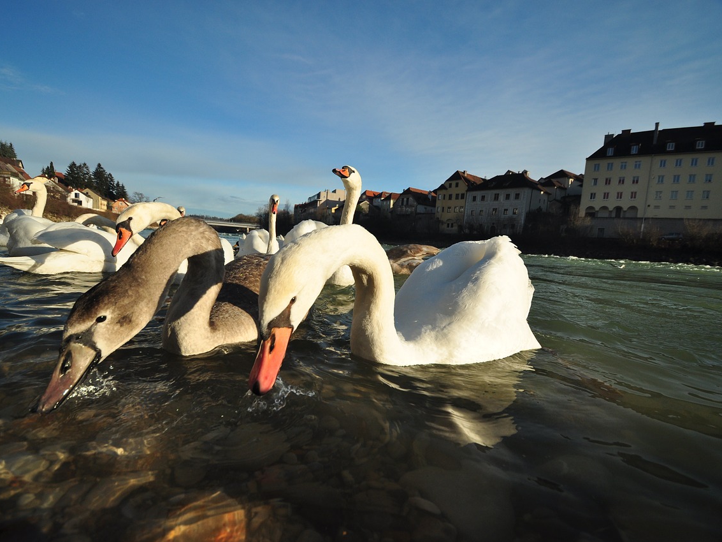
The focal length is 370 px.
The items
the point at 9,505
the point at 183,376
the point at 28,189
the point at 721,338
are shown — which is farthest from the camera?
the point at 28,189

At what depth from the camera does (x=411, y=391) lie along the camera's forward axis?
108 inches

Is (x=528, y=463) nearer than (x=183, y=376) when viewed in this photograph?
Yes

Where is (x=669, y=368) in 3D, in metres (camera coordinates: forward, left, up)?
(3.66, -2.92, -0.93)

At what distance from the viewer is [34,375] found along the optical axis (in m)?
2.44

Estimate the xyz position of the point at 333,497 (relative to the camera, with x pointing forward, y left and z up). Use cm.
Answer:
(163, 12, -101)

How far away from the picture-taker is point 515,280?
12.6 ft

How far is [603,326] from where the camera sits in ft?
17.5

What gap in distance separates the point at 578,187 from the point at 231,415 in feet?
237

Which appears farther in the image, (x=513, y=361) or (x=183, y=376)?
(x=513, y=361)

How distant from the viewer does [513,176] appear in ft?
192

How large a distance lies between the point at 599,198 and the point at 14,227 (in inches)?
2391

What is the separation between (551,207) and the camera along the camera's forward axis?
187 ft

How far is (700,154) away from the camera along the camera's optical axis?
45963 millimetres

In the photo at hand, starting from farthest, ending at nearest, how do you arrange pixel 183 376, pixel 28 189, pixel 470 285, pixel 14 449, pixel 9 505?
pixel 28 189, pixel 470 285, pixel 183 376, pixel 14 449, pixel 9 505

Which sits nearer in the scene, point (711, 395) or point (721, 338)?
point (711, 395)

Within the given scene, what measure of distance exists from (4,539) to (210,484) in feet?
2.34

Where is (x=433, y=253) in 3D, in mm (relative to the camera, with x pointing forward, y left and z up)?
(11676, -2235, 548)

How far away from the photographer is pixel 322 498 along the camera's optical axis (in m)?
1.62

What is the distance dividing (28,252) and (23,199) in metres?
40.8

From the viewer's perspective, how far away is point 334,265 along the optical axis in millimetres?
2309

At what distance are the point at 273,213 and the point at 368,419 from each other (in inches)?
344

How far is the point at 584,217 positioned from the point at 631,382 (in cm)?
4986
